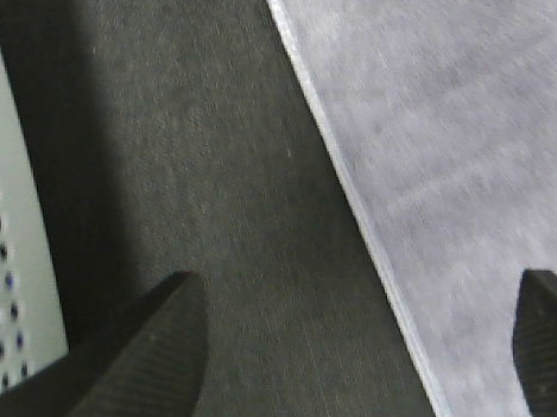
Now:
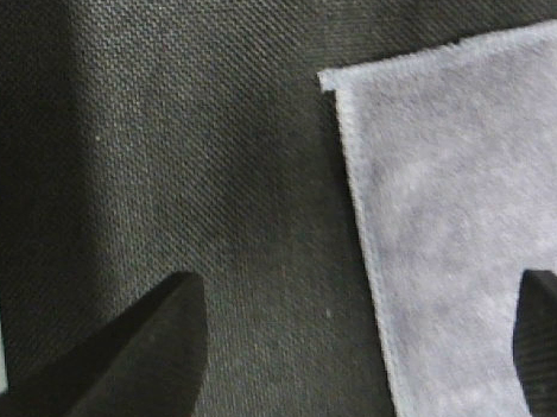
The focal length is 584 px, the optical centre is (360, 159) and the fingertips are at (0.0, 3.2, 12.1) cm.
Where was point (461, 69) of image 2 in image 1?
out of view
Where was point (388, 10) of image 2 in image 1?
out of view
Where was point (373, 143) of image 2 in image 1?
[294, 5]
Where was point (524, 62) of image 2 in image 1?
out of view
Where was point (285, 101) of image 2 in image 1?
out of view
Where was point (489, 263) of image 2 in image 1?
[406, 84]
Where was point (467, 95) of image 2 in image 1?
out of view
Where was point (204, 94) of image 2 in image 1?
[165, 0]
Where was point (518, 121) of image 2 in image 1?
out of view
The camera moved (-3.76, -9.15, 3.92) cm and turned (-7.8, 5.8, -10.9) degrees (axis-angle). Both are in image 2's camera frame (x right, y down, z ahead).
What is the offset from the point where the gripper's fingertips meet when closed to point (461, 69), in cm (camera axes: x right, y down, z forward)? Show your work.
Match in image 1: out of view, so can't triangulate
Estimated depth ≈ 17.8 cm
Right of the camera = (x - centre x) · depth / focal length = (461 - 360) · 17.8 / 584 = 3.1 cm
Down from the camera = (y - centre y) · depth / focal length = (69 - 159) · 17.8 / 584 = -2.7 cm
From the fingertips = (right, down, depth) - fingertips = (3.1, -2.7, 17.8) - (0.0, 3.2, 12.1) = (3.1, -5.9, 5.7) cm
Between the fingers? no
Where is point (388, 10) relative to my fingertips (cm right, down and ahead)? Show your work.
Match in image 1: out of view, so can't triangulate
Estimated depth ≈ 17.6 cm
Right of the camera = (x - centre x) · depth / focal length = (388 - 360) · 17.6 / 584 = 0.8 cm
Down from the camera = (y - centre y) · depth / focal length = (10 - 159) · 17.6 / 584 = -4.5 cm
From the fingertips = (right, down, depth) - fingertips = (0.8, -4.5, 17.6) - (0.0, 3.2, 12.1) = (0.8, -7.7, 5.5) cm
Between the fingers? no
